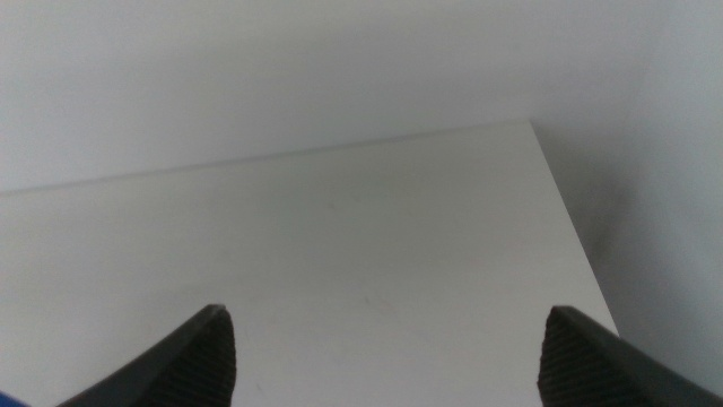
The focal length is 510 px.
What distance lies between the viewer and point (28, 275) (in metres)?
0.588

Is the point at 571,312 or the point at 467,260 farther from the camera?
the point at 467,260

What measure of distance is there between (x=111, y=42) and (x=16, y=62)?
0.359 feet

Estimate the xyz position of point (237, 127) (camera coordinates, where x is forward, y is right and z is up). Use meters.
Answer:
(0.635, -0.154, 0.094)

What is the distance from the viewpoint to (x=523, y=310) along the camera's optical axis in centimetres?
50.6

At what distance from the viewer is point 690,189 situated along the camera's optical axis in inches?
22.37

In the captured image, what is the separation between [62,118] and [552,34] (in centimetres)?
57.1

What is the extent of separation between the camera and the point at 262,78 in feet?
1.911

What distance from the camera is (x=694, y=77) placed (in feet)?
1.774

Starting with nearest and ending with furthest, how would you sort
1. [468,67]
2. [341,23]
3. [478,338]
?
[478,338]
[341,23]
[468,67]

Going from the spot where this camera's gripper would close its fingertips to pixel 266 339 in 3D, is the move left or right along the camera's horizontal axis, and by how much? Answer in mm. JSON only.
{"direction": "left", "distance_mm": 103}

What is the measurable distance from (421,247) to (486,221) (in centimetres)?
8.0

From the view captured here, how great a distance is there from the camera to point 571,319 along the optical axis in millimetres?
108

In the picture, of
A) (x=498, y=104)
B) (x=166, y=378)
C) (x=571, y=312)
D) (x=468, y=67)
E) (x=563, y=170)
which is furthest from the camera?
(x=563, y=170)

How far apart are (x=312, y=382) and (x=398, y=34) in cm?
36.8

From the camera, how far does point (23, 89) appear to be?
573mm

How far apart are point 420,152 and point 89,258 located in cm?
41.7

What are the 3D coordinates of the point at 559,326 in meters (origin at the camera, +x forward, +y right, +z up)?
(0.109, 0.042, -0.026)

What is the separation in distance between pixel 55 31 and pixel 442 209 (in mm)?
450

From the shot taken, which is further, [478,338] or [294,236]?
[294,236]

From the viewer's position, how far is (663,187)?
62.3 cm

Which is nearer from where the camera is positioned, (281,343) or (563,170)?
(281,343)

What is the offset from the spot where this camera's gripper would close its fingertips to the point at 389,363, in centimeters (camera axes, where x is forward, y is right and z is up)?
(37.0, 2.0, -12.2)

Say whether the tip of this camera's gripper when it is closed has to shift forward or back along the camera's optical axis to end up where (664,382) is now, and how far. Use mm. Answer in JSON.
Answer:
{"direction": "back", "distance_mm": 35}

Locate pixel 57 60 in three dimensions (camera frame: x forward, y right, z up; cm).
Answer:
(54.9, -32.6, 15.2)

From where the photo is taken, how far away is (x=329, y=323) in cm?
52.0

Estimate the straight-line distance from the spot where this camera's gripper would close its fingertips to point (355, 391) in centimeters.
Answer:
38.5
